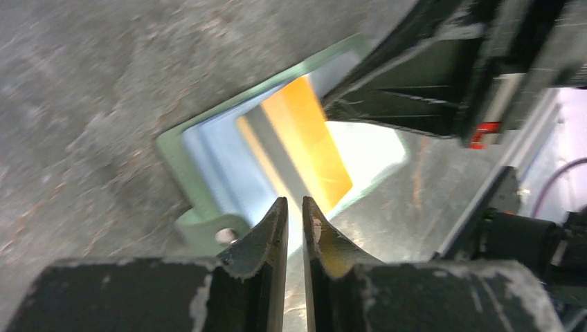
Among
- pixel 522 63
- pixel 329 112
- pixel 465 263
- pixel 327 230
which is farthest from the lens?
pixel 329 112

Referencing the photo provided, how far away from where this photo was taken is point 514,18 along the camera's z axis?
120mm

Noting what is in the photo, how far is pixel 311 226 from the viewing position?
10.2 centimetres

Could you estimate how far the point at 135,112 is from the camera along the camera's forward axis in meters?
0.141

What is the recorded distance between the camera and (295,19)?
0.188 metres

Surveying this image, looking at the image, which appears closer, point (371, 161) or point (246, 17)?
point (246, 17)

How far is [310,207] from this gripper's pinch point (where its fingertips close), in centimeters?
2.6

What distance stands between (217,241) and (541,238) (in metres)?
0.306

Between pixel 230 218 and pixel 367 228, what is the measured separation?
11.8 cm

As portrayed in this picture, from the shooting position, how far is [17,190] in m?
0.119

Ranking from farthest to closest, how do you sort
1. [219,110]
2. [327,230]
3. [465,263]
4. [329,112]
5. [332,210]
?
1. [332,210]
2. [329,112]
3. [219,110]
4. [327,230]
5. [465,263]

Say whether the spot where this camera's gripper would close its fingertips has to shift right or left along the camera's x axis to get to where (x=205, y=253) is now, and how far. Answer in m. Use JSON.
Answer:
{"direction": "left", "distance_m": 0.050}

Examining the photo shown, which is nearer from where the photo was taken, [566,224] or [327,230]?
[327,230]

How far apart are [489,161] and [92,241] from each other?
1.289 feet

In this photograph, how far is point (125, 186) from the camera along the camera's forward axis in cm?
14.1

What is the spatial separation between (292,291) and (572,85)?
0.191 metres

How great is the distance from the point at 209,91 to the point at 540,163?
51.2 centimetres

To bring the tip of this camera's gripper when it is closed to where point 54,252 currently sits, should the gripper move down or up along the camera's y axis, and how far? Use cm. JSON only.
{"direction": "down", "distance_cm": 1.8}

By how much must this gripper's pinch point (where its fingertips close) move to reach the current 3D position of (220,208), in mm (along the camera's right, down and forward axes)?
(-42, 5, 18)

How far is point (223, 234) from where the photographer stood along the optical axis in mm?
170

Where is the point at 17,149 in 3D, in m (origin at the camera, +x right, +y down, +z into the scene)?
(-0.112, -0.007, 0.118)

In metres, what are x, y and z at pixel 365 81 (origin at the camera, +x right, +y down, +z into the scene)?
(0.037, -0.047, 0.165)

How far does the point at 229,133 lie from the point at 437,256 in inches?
9.97

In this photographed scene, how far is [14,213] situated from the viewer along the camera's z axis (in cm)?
11.9

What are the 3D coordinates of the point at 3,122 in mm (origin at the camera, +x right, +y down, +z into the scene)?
(-114, -17, 115)

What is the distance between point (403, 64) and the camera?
0.156 metres

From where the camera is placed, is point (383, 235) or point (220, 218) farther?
point (383, 235)
